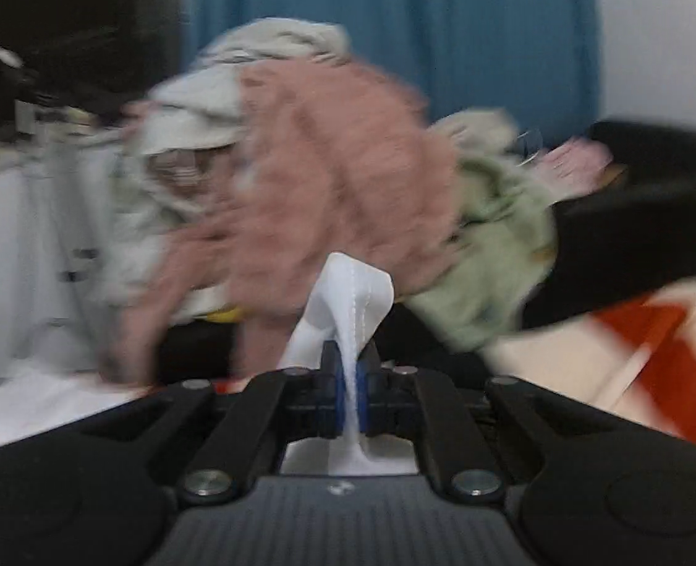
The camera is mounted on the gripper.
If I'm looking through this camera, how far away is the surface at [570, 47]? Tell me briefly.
Relative to the camera, the surface at [570, 47] sits at a depth of 54.2 inches.
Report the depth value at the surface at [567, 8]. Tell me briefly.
Looking through the camera, the surface at [567, 8] is about 51.8 inches away.
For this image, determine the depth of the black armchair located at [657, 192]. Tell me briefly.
The black armchair located at [657, 192] has a depth from the camera of 32.0 inches.
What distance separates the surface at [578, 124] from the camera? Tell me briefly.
Looking through the camera, the surface at [578, 124] is about 59.0 inches away.
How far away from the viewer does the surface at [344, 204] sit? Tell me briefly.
The camera is separated from the surface at [344, 204] by 32.1 inches.
